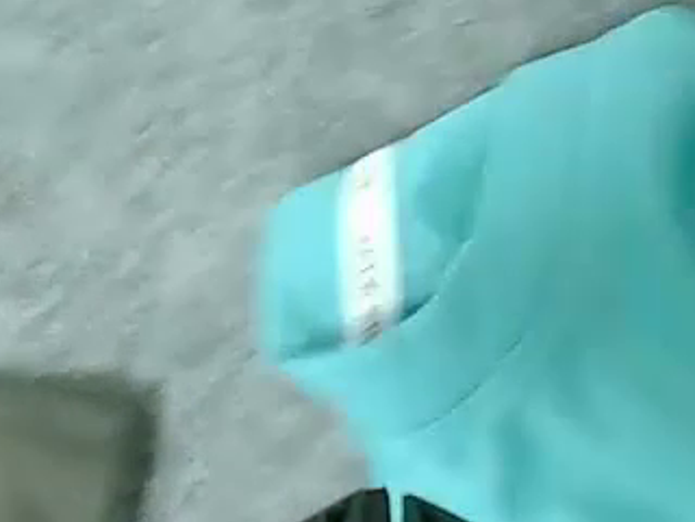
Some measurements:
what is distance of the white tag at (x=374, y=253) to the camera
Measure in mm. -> 205 mm.
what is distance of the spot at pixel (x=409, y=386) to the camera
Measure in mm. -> 198 mm.
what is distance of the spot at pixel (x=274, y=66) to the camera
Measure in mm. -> 237 mm.
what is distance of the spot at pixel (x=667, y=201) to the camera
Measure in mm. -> 191 mm.
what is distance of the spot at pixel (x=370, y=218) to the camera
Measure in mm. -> 207 mm.
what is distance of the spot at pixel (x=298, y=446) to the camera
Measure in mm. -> 219 mm.
